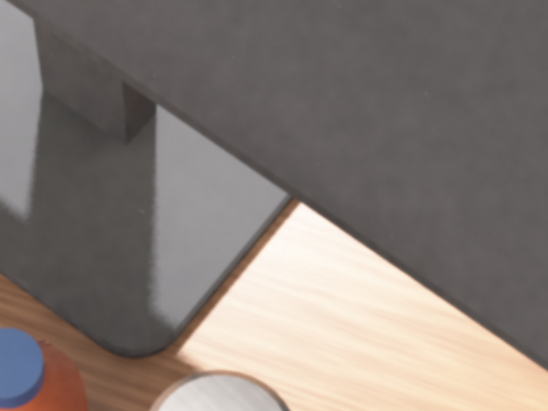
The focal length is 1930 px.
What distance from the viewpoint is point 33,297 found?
94.7 centimetres

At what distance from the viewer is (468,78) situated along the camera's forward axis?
68.6cm

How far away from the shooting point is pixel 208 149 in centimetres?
97.9

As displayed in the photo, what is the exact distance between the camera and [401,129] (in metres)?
0.749

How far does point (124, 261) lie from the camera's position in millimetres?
951

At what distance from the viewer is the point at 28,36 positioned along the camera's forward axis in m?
1.002

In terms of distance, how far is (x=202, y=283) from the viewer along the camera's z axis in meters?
0.947

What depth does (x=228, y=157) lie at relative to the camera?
0.977 metres

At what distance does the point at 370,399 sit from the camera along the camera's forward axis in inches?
36.86
